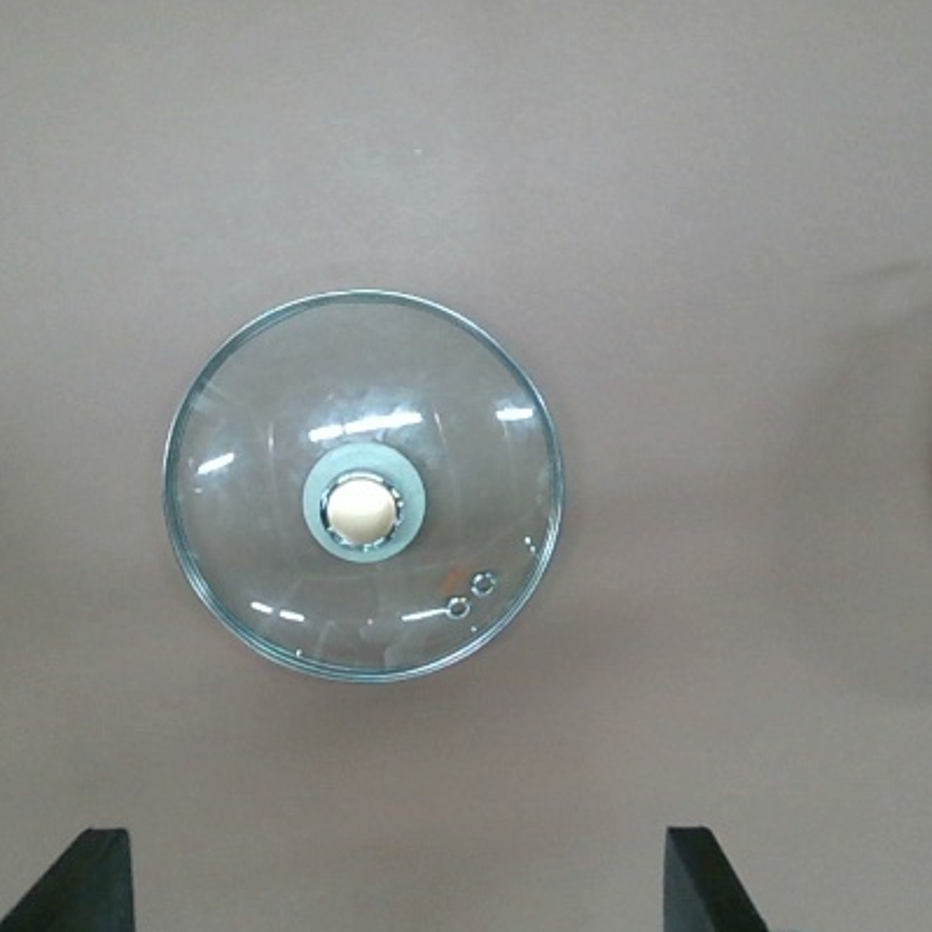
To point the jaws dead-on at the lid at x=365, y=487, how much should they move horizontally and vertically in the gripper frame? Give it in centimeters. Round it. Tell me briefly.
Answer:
Shift 4 cm left and 4 cm up.
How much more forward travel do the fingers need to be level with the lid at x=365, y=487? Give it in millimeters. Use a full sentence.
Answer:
Moving straight along its axis, the tool tip reaches the level of the lid at x=365, y=487 after 340 mm.
